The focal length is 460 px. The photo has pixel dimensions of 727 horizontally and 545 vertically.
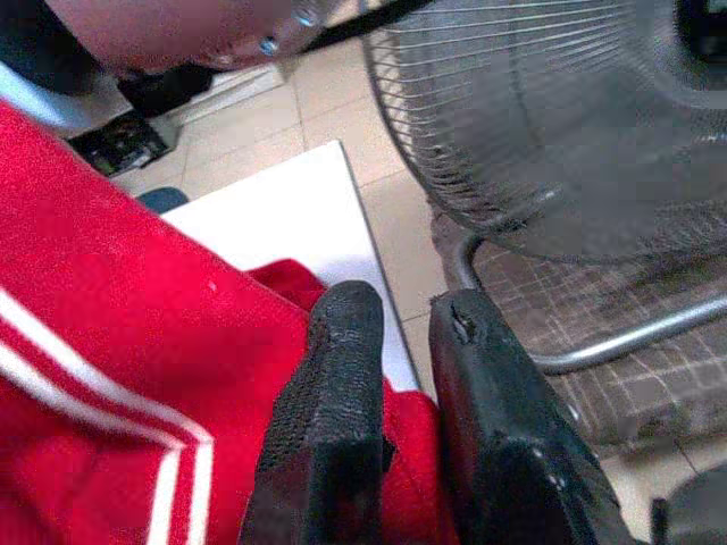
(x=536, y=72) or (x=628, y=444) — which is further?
(x=628, y=444)

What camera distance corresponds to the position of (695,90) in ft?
1.078

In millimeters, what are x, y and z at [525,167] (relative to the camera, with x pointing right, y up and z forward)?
(127, 83, 366)

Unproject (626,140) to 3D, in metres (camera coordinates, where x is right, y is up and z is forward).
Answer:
(0.198, 0.100, 0.347)

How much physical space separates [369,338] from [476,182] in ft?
1.085

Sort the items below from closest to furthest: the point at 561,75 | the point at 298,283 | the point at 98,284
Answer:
1. the point at 98,284
2. the point at 298,283
3. the point at 561,75

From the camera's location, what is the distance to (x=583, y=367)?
1.531 feet

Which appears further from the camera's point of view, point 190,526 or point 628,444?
point 628,444

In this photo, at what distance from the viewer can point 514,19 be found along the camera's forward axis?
302mm

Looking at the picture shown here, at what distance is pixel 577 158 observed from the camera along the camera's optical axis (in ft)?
1.169

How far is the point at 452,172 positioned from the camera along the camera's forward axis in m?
0.379

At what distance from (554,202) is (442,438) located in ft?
1.118

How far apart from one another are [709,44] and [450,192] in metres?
0.201

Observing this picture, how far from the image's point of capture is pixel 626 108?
337 millimetres

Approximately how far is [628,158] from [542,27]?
124 millimetres

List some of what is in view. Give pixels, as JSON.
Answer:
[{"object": "wire-caged fan", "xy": [545, 124]}]

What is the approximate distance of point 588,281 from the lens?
0.544m

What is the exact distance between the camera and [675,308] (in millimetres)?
470
